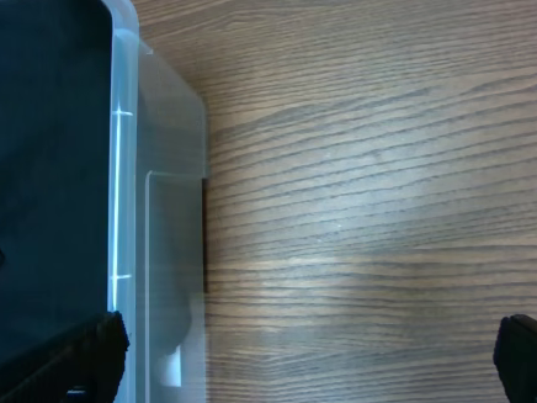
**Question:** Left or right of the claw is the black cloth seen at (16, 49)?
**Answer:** For the black cloth seen at (16, 49), it's left.

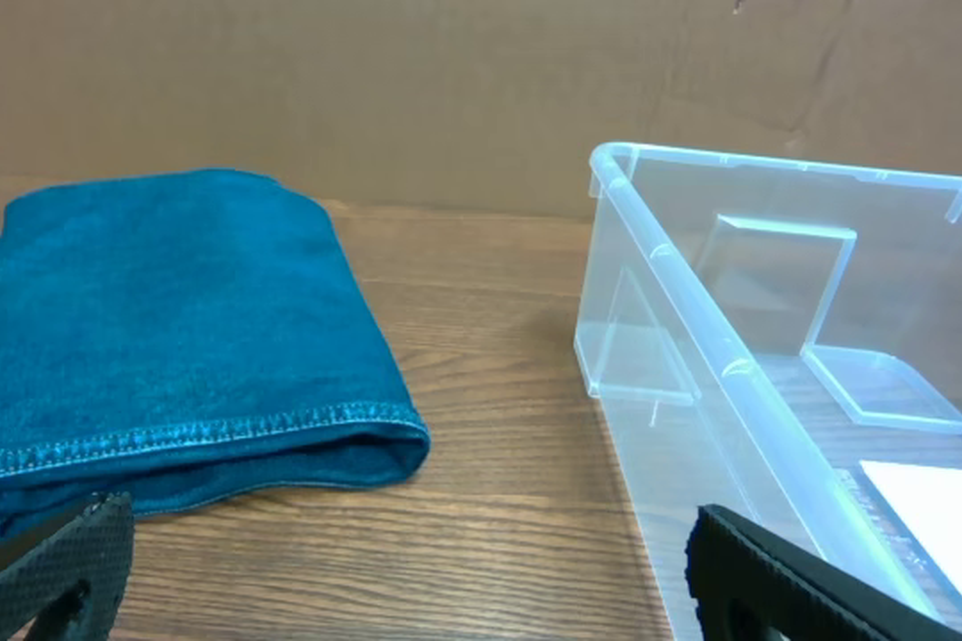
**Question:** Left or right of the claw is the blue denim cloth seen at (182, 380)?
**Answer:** For the blue denim cloth seen at (182, 380), it's left.

